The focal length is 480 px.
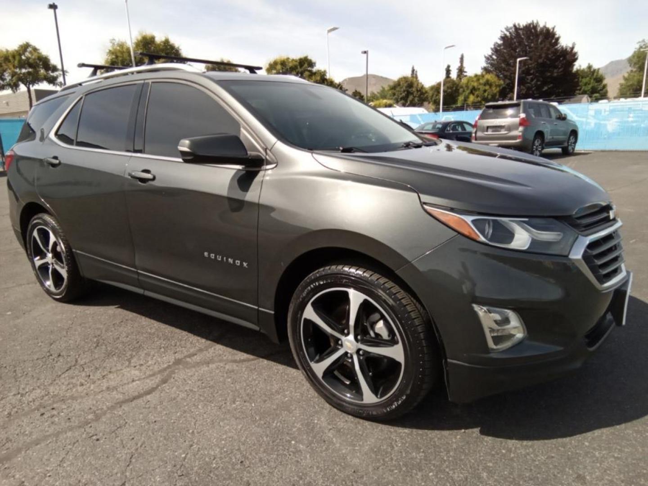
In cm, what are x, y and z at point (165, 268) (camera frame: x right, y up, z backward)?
(-99, -16, -299)

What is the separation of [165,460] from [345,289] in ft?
3.64

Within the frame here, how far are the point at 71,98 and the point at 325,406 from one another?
3156mm

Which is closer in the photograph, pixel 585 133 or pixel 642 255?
pixel 642 255

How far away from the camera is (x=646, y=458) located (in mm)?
2004

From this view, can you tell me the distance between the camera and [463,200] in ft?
6.63

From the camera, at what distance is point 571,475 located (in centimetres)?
193

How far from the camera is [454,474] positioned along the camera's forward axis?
6.51ft

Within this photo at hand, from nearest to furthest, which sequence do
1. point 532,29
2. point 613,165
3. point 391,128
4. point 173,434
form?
1. point 173,434
2. point 391,128
3. point 613,165
4. point 532,29

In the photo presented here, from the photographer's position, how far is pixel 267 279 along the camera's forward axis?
2523mm

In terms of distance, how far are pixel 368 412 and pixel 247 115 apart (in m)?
1.70

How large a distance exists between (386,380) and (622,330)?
1.87 m

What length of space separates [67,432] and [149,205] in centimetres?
133

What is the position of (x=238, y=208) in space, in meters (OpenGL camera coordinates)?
(-0.46, 0.19, -2.56)

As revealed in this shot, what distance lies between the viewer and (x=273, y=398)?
2.57 meters

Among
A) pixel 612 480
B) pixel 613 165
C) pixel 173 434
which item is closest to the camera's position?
pixel 612 480

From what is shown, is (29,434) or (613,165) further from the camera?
(613,165)

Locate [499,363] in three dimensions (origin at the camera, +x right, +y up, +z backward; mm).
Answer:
(727, -500, -1968)

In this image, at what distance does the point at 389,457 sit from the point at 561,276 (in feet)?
3.51

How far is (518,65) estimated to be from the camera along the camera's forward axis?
155 feet

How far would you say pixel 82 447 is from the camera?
2219 mm

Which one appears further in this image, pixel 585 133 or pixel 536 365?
pixel 585 133

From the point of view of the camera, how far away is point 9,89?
36906 millimetres
